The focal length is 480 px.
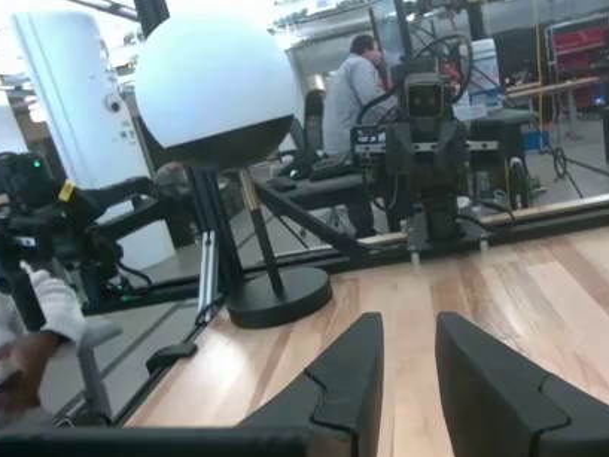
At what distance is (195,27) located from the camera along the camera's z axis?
59.0 centimetres

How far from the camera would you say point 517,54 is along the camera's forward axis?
14.242 ft

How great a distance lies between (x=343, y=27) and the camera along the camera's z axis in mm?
4602

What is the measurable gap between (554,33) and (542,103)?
0.61m

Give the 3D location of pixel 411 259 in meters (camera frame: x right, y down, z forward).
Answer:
(0.172, 0.050, 0.758)

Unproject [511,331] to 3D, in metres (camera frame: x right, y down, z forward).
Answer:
(0.214, 0.106, 0.474)

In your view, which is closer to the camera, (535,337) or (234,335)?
(535,337)

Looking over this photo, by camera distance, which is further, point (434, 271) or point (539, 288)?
point (434, 271)

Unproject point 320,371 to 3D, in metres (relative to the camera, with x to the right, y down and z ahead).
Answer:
(0.003, 0.022, 0.075)

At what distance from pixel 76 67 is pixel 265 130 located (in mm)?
3520

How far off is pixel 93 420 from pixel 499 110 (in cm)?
126.6

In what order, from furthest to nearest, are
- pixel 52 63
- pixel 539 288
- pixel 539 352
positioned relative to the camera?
pixel 52 63 → pixel 539 288 → pixel 539 352

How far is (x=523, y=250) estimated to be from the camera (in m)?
0.68

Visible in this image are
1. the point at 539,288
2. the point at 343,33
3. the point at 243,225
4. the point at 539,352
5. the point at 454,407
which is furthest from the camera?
the point at 343,33

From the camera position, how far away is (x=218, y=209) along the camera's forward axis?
79.5cm

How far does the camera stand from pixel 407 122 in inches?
23.43

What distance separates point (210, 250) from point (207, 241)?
0.054 feet

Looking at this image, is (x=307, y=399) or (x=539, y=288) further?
(x=539, y=288)

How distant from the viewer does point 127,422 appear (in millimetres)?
506

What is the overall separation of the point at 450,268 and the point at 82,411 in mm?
482

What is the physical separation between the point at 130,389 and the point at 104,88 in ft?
11.74

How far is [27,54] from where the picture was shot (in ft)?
11.47

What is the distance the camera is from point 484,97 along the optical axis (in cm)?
141.2
